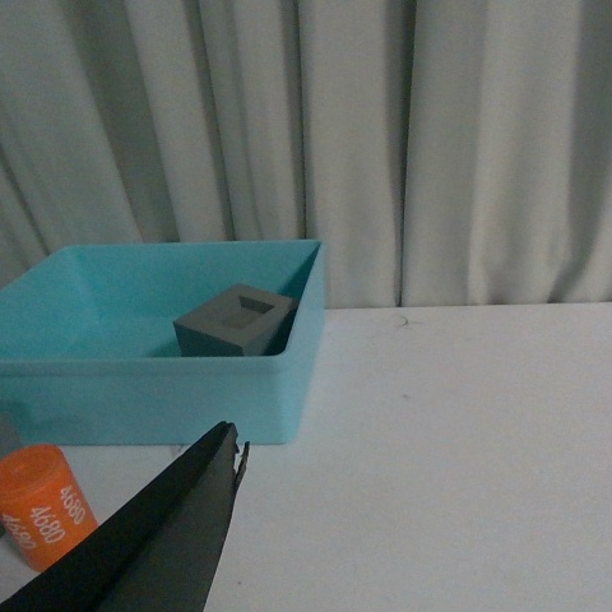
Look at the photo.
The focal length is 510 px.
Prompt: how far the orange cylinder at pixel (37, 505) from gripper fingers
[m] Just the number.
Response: 0.331

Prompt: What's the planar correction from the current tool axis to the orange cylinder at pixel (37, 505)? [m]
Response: left 0.227, down 0.197

